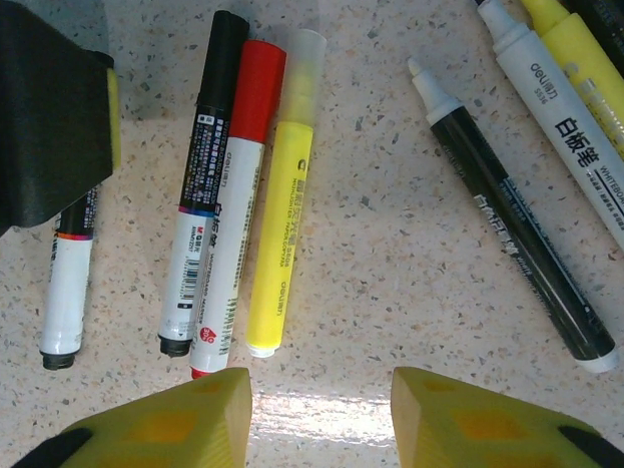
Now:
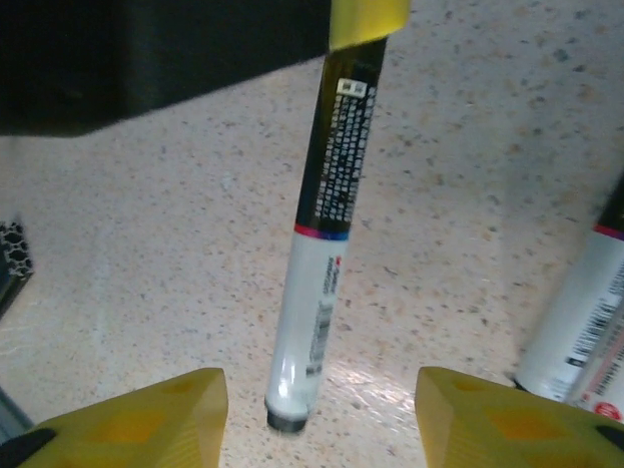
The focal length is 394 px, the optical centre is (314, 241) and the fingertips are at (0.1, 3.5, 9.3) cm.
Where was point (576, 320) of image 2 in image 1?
[177, 275]
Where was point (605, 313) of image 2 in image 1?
[192, 266]
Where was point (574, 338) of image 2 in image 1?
[179, 288]
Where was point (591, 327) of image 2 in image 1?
[186, 278]
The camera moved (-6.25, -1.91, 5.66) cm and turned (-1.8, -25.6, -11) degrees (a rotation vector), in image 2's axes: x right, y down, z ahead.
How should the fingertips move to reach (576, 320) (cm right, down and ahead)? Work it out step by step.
Same point in image 1: (177, 275)
Lens distortion: small
Without the rotation = (177, 275) rotated by (1.8, 25.6, 11) degrees = (355, 252)
Parallax in x = 355 − 576 = -221 px
Pixels from centre = 355 − 314 = 41 px
Depth = (focal length × move right − pixels from centre × move ahead) ÷ parallax = (394 × (-6.25) − 41 × 5.66) ÷ (-221) = (-2462.5 − 232.06) ÷ (-221) = -2694.56 ÷ (-221) = 12.2 cm
Right of the camera = (x − centre x) × depth ÷ focal length = (576 − 314) × 12.2 ÷ 394 = 8.1 cm
Down from the camera = (y − centre y) × depth ÷ focal length = (320 − 241) × 12.2 ÷ 394 = 2.4 cm
Offset = (right, down, depth) − fingertips = (8.1, 2.4, 12.2) − (0.1, 3.5, 9.3) = (8.0, -1.1, 2.9) cm
Between the fingers? no
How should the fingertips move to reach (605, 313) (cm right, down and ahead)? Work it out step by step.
Same point in image 1: (192, 266)
Lens distortion: small
Without the rotation = (192, 266) rotated by (1.8, 25.6, 11) degrees = (370, 247)
Parallax in x = 370 − 605 = -235 px
Pixels from centre = 370 − 314 = 56 px
Depth = (focal length × move right − pixels from centre × move ahead) ÷ parallax = (394 × (-6.25) − 56 × 5.66) ÷ (-235) = (-2462.5 − 316.96) ÷ (-235) = -2779.46 ÷ (-235) = 11.8 cm
Right of the camera = (x − centre x) × depth ÷ focal length = (605 − 314) × 11.8 ÷ 394 = 8.7 cm
Down from the camera = (y − centre y) × depth ÷ focal length = (313 − 241) × 11.8 ÷ 394 = 2.2 cm
Offset = (right, down, depth) − fingertips = (8.7, 2.2, 11.8) − (0.1, 3.5, 9.3) = (8.6, -1.3, 2.5) cm
Between the fingers? no
